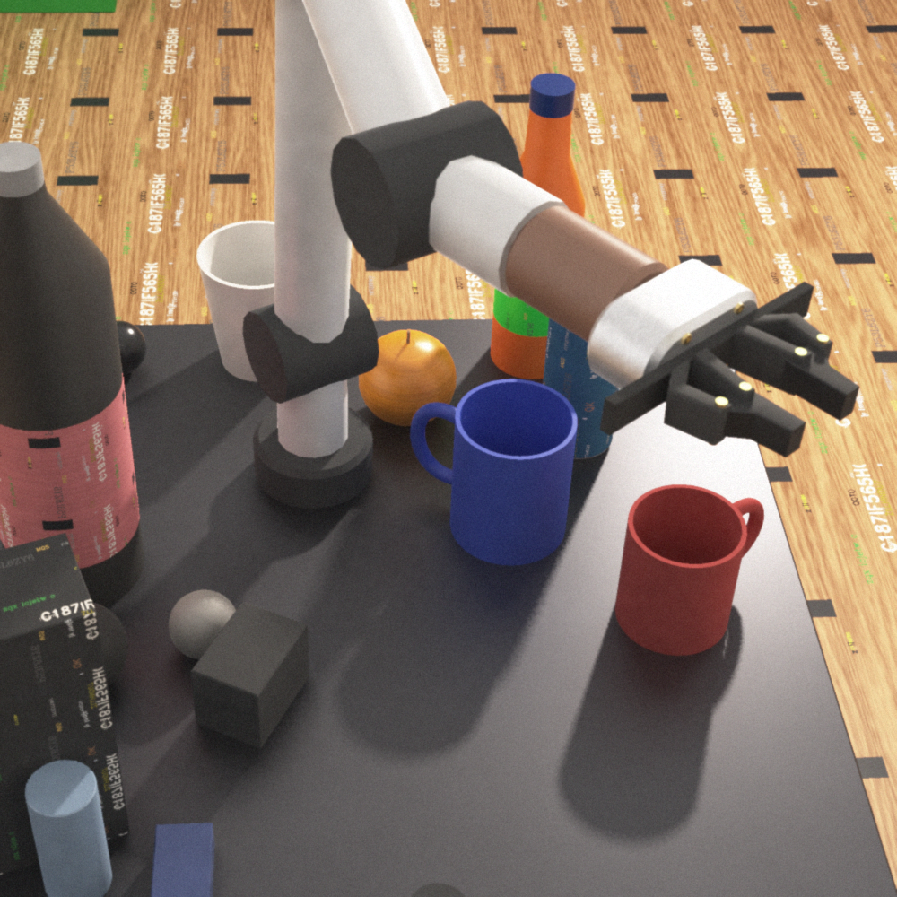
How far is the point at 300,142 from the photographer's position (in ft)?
3.190

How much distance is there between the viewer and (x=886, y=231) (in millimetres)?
2531

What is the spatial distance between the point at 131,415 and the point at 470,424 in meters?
0.261

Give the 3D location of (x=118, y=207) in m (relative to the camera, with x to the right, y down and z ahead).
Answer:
(-0.484, -0.353, 2.507)

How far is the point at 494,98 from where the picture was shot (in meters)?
2.775

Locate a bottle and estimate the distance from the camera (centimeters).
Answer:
(62, 387), 96.4 centimeters

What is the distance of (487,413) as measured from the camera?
113.4cm

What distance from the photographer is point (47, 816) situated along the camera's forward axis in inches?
34.27

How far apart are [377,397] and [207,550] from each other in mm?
163

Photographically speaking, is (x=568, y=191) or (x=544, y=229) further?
(x=568, y=191)

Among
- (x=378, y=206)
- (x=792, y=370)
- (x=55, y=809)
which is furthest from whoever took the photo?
(x=55, y=809)

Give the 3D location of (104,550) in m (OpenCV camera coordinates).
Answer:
(-0.213, 0.063, 1.060)

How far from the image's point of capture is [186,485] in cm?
117.5

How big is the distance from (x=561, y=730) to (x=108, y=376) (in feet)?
1.119

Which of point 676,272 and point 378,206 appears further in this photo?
point 378,206

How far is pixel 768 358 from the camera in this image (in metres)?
0.697

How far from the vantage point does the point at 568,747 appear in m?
1.019

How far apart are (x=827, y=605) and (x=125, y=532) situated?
3.636 feet

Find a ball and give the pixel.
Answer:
(198,621)
